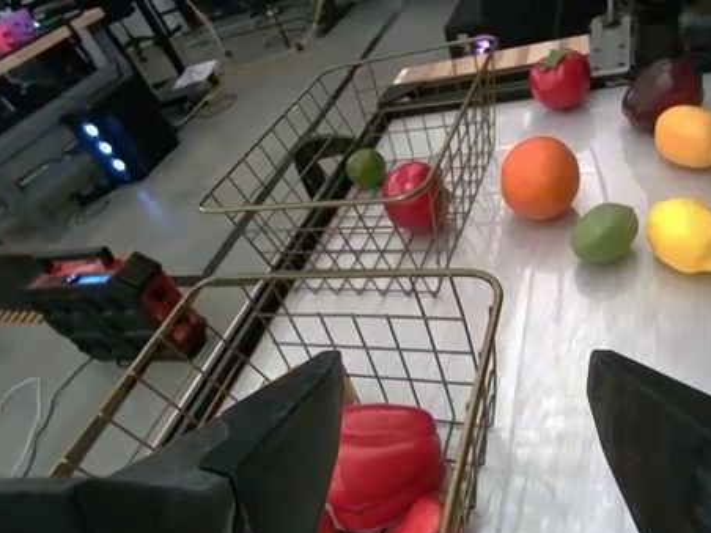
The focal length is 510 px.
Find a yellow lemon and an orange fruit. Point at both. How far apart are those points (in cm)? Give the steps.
Yellow lemon: pixel (691, 128), depth: about 45.1 cm
Orange fruit: pixel (541, 175), depth: about 44.6 cm
Offset in the image plane: about 14.2 cm
Depth offset = 45.1 - 44.6 = 0.5 cm
Distance = sqrt(offset in the image plane^2 + depth offset^2) = sqrt(14.2^2 + 0.5^2) = 14.2 cm
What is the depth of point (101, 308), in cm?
167.8
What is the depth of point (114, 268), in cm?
162.2
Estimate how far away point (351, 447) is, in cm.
29.1
